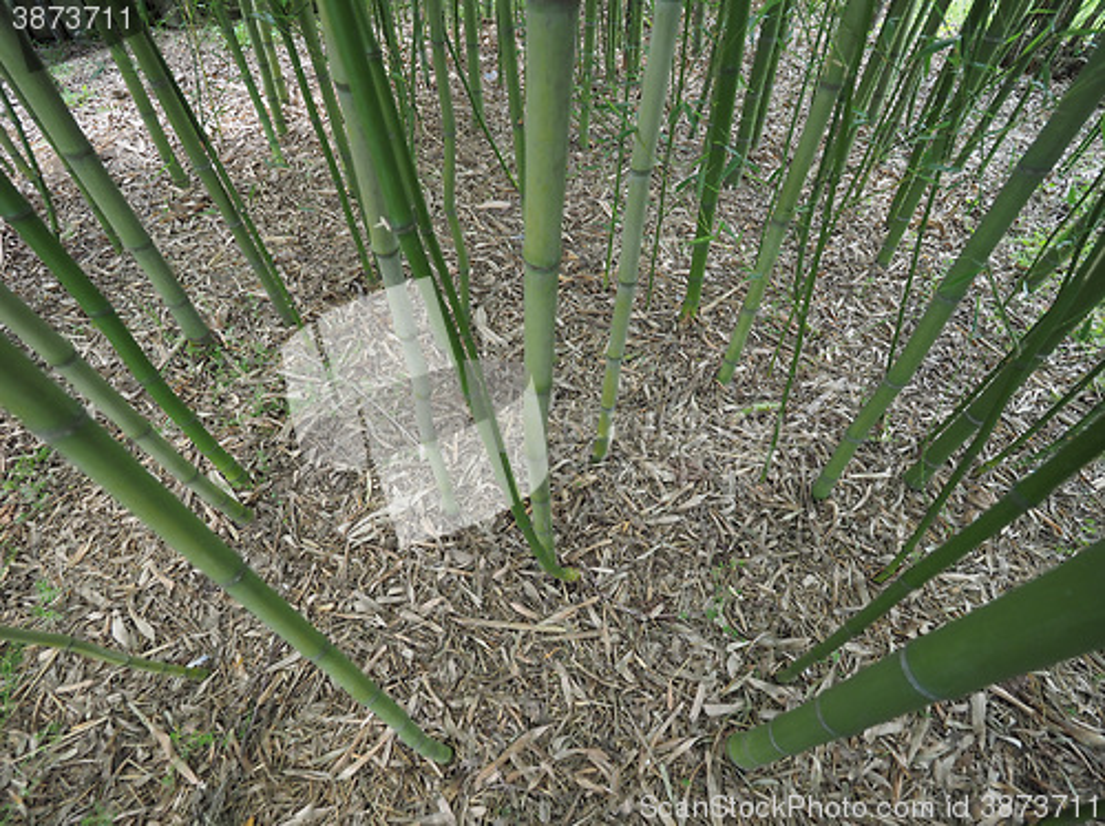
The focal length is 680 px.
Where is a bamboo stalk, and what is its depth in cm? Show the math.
Pixel: (211, 171)
Edge pixels: (118, 1), (295, 325)
Size in the image = √((295 − 118)² + (325 − 1)²) = 369 px
Physical size ≈ 93.7 cm
Distance = focal length × physical size / size in the image = 680 × 93.7 / 369 = 172.7 cm
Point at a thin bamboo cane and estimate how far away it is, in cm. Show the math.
Pixel: (396, 297)
Edge pixels: (334, 49), (449, 517)
Size in the image = √((449 − 334)² + (517 − 49)²) = 482 px
Physical size ≈ 91.3 cm
Distance = focal length × physical size / size in the image = 680 × 91.3 / 482 = 128.8 cm
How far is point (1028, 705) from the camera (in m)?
1.460
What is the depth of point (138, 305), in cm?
211.7
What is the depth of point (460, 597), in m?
1.604
